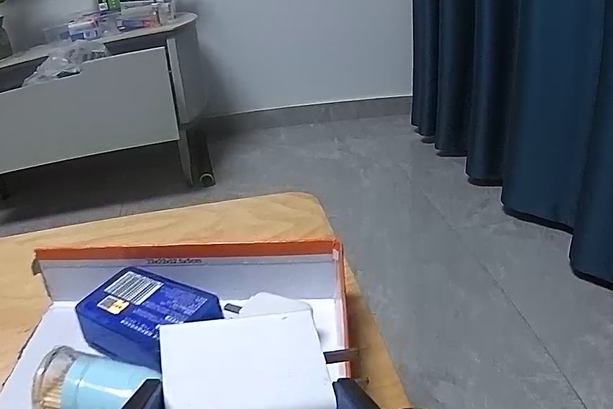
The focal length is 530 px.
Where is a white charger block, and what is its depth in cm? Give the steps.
Location: (243, 378)
Endpoints: (164, 394), (329, 375)
Apparent span = sqrt((329 - 164)^2 + (394 - 375)^2) = 166 px
Real span: about 4.1 cm
Distance from the camera = focal length * real span / apparent span = 530 * 4.1 / 166 = 13.1 cm
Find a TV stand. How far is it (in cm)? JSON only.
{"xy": [59, 108], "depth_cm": 108.9}
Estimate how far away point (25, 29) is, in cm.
135.9
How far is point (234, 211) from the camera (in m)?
0.468
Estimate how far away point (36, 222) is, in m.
1.296
